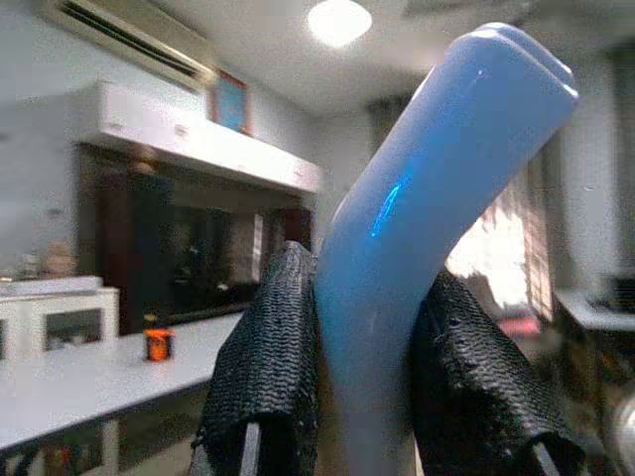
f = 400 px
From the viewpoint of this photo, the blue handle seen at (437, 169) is 0.069 metres away.
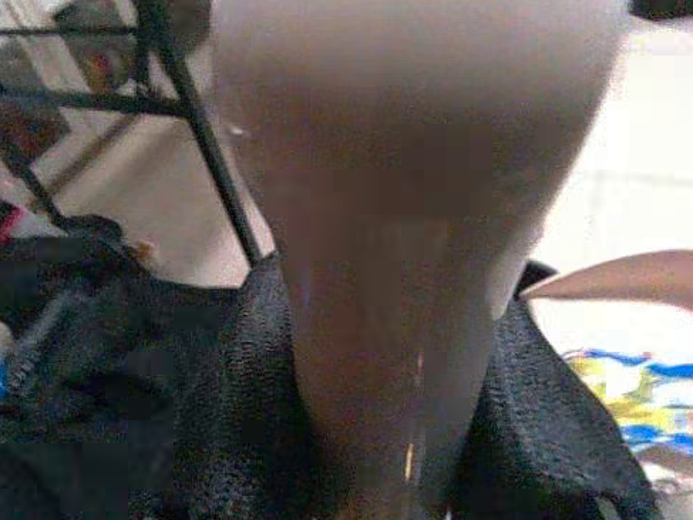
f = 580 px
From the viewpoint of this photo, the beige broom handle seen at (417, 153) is 0.058 metres away.
